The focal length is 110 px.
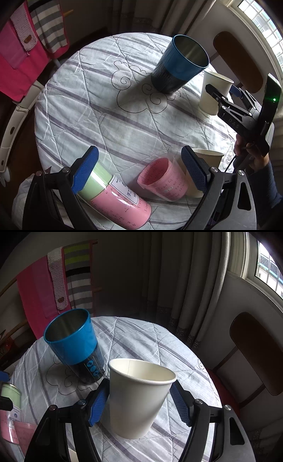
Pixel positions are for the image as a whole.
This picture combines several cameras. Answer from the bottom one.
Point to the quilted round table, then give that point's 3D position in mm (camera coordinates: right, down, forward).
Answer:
[150, 345], at (20, -13, 213)

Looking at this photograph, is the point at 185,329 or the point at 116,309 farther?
the point at 116,309

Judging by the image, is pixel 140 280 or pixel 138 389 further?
pixel 140 280

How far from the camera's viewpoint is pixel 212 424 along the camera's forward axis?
113mm

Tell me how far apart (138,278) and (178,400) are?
1.123 meters

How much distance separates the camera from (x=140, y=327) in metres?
0.250

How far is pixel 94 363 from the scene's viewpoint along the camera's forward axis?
13.5 cm

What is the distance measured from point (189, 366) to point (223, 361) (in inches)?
17.80

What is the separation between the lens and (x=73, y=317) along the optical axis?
117 millimetres

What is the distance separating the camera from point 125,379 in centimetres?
7.8

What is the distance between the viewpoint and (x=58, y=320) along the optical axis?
0.347ft

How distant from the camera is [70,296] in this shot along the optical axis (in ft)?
2.000

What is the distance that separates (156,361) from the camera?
190mm

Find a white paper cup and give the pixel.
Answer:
(135, 400)

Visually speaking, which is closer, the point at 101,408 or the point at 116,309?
the point at 101,408

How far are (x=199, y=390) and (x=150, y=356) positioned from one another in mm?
106

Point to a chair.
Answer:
(256, 364)

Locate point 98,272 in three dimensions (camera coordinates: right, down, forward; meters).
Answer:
(-0.369, -0.712, 0.735)

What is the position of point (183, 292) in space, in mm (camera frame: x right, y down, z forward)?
(259, -355, 546)

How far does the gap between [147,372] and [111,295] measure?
1.041m
